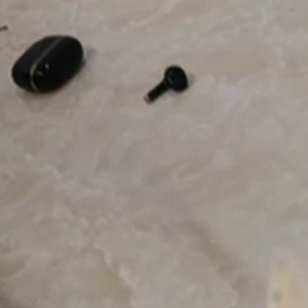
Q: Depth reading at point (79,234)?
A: Approximately 44.7cm
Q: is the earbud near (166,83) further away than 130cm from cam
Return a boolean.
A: False
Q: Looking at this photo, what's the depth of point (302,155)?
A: Approximately 43.7cm
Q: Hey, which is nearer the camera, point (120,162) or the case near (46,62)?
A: Point (120,162)
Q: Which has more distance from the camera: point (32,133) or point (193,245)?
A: Point (32,133)
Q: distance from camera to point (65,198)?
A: Approximately 47.7cm
